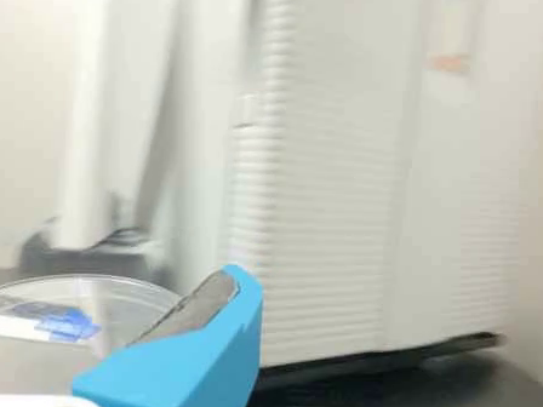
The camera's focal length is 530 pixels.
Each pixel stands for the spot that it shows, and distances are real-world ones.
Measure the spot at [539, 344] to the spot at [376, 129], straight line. about 30.4 cm
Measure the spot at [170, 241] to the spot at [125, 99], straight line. about 15.9 cm
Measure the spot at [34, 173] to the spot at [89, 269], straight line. about 48.7 cm
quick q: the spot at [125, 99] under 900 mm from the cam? yes
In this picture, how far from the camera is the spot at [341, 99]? about 36.8 cm
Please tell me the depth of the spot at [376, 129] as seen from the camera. about 38.8 cm
